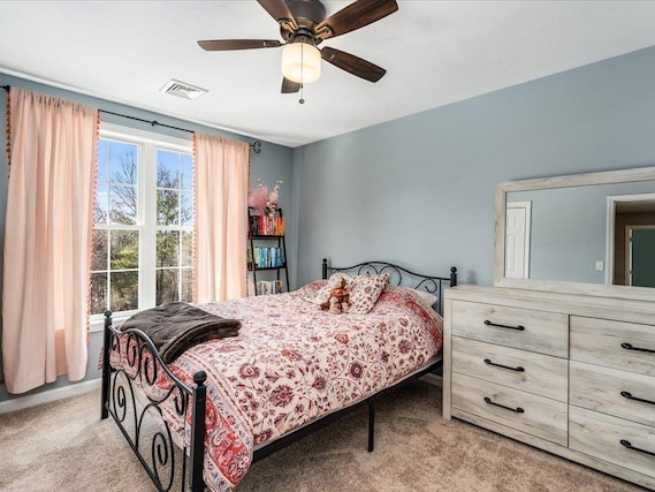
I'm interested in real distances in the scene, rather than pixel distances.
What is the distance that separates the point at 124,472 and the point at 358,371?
1416 mm

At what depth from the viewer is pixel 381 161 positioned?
3579 mm

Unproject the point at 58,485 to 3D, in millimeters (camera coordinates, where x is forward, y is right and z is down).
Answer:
(1856, -1419, 1265)

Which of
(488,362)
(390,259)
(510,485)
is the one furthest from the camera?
(390,259)

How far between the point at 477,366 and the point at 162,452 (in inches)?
82.4

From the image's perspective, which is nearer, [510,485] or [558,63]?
[510,485]

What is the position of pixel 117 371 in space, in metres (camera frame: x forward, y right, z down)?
(2.39, -1.43, 0.86)

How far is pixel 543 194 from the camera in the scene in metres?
2.49

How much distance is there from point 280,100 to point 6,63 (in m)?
1.97

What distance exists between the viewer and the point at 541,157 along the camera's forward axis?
254cm

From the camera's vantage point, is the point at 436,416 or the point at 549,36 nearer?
the point at 549,36

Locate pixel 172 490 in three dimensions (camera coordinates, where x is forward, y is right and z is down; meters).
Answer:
(1.80, -0.80, 1.27)

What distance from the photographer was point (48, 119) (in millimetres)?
2797

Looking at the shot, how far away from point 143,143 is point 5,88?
1003 mm

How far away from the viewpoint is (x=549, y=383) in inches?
79.9

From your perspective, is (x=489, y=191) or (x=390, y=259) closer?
(x=489, y=191)

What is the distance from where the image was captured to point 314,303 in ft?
9.91

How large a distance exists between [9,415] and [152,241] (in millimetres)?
1677

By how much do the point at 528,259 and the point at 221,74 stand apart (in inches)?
107

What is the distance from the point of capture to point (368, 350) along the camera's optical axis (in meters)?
2.17

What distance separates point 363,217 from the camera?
3760 millimetres

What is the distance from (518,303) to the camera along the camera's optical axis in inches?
85.2

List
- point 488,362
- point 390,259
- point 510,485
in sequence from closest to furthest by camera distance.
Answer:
point 510,485, point 488,362, point 390,259
